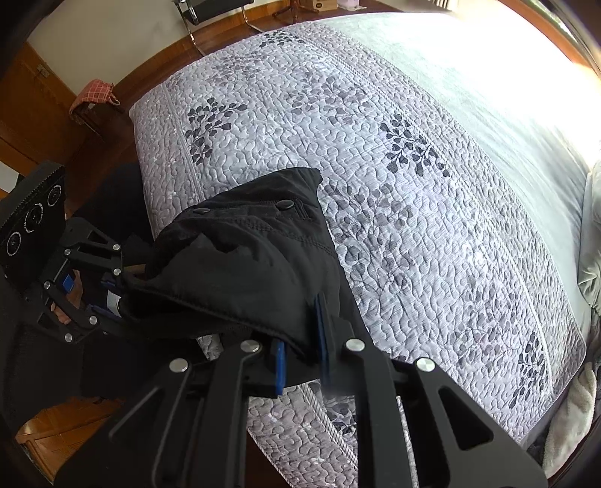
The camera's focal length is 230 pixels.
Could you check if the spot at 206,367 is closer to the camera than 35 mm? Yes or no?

no

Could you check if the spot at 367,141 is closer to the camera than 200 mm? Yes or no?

no

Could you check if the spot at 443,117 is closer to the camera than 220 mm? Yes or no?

no

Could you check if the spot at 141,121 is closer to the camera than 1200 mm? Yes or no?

yes

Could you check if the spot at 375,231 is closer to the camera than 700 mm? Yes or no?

yes

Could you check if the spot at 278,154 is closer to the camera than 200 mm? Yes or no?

no

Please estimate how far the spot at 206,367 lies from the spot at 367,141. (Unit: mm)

470 mm

